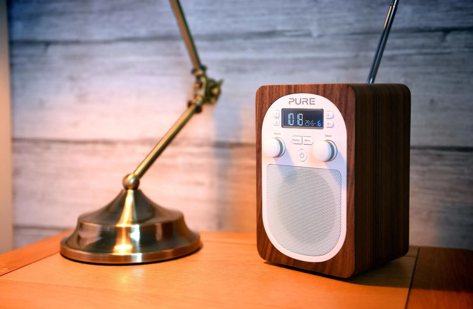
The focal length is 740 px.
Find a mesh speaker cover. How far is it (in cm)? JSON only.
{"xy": [304, 208], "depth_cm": 71.5}
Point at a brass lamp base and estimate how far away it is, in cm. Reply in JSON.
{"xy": [130, 233], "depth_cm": 77.5}
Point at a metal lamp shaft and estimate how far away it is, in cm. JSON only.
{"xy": [167, 138], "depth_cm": 83.5}
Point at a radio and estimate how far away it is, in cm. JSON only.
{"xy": [332, 176], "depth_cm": 69.2}
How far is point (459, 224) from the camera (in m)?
0.85
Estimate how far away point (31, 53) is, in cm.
101.6
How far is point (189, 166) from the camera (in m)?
0.96
